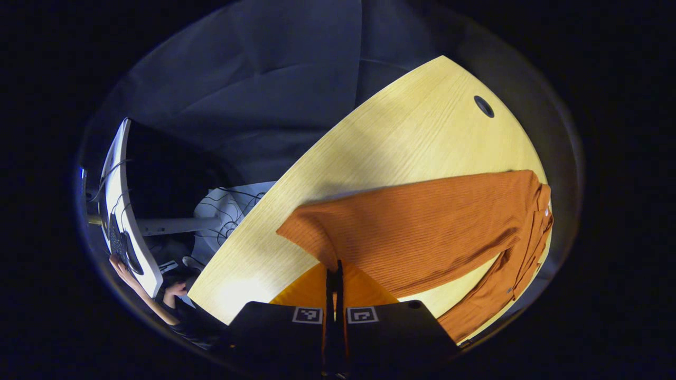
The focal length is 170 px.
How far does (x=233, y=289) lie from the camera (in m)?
0.14

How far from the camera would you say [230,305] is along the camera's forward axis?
0.14 m

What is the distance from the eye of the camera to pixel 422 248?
0.488 feet

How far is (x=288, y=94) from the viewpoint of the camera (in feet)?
1.37

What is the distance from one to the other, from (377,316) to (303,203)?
0.12 meters

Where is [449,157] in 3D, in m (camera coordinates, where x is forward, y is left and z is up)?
(0.160, -0.131, 0.049)

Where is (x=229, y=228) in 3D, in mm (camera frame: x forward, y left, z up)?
(872, 665, -241)

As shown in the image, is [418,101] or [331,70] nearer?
[418,101]

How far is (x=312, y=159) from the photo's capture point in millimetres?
153

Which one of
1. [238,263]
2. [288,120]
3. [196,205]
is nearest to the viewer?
[238,263]

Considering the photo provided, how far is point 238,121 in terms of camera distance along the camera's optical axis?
0.49 meters

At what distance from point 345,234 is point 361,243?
0.02 meters

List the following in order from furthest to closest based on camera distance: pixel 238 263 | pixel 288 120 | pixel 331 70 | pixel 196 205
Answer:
pixel 196 205, pixel 288 120, pixel 331 70, pixel 238 263

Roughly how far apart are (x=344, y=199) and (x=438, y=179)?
0.10 meters

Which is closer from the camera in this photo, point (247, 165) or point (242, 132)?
point (242, 132)

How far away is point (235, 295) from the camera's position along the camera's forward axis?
139 mm

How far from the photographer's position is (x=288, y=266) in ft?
0.48

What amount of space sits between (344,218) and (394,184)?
2.40 inches

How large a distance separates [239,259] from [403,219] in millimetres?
174

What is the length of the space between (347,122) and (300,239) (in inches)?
5.33

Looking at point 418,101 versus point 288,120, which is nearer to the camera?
point 418,101

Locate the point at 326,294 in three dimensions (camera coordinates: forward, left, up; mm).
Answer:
(87, 7, -70)

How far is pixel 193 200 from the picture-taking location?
2.522 feet
